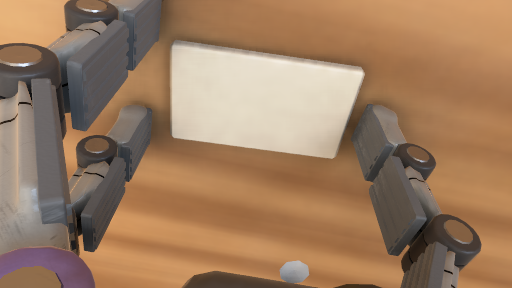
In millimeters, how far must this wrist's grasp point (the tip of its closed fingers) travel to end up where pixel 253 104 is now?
8

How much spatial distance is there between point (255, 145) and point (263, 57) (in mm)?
44

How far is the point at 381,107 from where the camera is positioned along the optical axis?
160 mm

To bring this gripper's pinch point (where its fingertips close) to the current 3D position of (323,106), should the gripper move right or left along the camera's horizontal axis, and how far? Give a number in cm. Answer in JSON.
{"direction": "right", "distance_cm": 2.8}

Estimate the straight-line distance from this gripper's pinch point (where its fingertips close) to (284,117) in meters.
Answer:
0.015

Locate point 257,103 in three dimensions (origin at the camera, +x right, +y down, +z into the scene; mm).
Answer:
(1, -18, 160)

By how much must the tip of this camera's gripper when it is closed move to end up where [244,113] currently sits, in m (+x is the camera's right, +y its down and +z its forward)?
(-0.006, -0.002, 0.009)

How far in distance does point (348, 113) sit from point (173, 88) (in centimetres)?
7.6

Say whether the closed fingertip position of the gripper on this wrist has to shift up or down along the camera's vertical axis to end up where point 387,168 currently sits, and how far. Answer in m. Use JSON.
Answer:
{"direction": "down", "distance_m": 0.021}

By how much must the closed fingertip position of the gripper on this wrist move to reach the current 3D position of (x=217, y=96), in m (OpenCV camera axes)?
(-0.018, -0.009, 0.004)

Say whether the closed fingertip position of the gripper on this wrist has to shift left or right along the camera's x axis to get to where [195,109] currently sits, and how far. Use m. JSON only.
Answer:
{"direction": "left", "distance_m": 0.028}

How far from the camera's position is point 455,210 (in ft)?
0.666

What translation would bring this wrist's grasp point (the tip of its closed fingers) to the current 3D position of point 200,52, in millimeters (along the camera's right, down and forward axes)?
(-23, -25, -7)

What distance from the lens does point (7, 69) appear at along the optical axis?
0.248 ft

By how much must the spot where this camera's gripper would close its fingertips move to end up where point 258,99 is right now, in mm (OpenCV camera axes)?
(0, -7, 5)

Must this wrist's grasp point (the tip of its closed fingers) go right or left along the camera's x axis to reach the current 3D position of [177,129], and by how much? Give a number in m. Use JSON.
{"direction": "left", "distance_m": 0.037}

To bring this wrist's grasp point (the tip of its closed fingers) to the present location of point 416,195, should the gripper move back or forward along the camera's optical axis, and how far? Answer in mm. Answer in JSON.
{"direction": "back", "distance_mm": 34}

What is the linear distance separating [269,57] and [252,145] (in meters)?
0.044

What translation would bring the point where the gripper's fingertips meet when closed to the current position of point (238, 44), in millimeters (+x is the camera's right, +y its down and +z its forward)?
(-8, -29, -4)

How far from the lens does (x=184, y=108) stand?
16.3 cm
